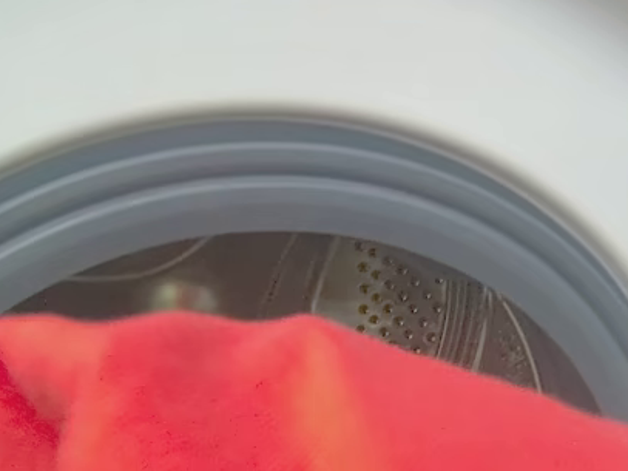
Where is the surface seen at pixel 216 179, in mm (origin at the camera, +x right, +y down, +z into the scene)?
(-28, -15, 221)

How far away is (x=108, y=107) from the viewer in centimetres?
21.3

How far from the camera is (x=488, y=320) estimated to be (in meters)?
0.283

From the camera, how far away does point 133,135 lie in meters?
0.217

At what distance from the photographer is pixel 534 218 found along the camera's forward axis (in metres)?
0.243

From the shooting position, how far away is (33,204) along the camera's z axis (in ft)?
0.694

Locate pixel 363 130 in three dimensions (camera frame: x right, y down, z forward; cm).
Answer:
(1.4, -3.0, 23.1)

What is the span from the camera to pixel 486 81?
0.232 meters

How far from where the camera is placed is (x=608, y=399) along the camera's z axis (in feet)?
0.864

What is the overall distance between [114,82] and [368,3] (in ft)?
0.238

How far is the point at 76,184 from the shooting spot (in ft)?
0.698

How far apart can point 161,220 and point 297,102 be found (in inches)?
2.01

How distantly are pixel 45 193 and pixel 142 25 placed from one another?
0.171 feet

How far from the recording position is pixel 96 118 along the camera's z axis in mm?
213

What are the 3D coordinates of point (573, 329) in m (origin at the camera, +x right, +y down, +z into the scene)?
(0.087, 0.032, 0.254)
